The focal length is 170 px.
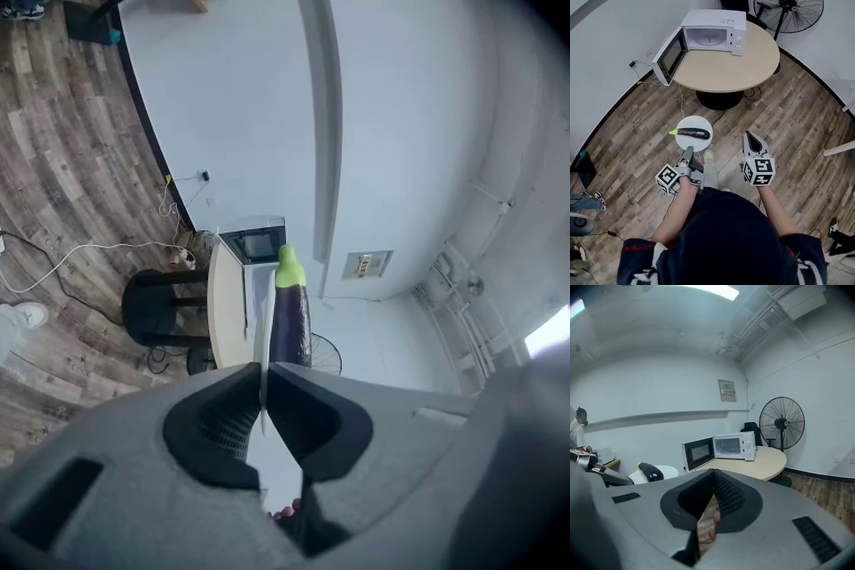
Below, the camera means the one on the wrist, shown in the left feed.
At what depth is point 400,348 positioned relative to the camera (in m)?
1.92

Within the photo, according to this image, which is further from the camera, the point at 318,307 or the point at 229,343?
the point at 318,307

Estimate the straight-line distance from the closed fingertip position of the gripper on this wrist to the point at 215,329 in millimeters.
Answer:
449

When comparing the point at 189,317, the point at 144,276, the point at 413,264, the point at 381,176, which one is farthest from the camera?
the point at 413,264

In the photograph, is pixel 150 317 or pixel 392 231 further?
pixel 392 231

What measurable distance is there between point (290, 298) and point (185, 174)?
5.187ft

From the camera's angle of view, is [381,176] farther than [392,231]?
No

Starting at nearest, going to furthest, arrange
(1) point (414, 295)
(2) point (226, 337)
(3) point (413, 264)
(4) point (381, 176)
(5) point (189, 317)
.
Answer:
(2) point (226, 337) < (4) point (381, 176) < (5) point (189, 317) < (3) point (413, 264) < (1) point (414, 295)

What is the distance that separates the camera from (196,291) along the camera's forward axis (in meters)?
1.52

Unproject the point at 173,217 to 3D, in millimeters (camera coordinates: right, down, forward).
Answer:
(-1007, -622, 1263)

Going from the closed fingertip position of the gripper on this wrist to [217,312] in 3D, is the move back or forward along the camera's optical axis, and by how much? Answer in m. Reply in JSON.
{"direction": "forward", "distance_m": 0.411}

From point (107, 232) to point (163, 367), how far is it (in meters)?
1.04

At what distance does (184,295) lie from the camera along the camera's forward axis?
1.37 metres

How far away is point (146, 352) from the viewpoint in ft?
2.92

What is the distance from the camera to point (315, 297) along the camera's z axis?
2.36 m

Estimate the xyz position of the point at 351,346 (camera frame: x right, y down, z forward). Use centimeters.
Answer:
(83.3, 76.4, 199.6)

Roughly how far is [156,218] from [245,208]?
772mm

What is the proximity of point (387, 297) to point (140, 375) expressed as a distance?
2963 millimetres

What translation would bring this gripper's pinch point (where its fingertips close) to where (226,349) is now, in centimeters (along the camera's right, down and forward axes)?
(-20.3, 19.2, 46.0)

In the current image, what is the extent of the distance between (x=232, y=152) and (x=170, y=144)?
517 millimetres

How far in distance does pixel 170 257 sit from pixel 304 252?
1.33m

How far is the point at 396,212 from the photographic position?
1347 millimetres

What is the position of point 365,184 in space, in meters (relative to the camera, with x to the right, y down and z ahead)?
(0.653, -0.780, 1.161)

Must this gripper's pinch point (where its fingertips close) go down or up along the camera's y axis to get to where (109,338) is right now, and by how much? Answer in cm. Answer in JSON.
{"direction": "down", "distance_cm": 26.6}

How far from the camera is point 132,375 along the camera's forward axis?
0.74 meters

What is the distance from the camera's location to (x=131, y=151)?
0.68m

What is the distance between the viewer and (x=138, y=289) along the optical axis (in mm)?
863
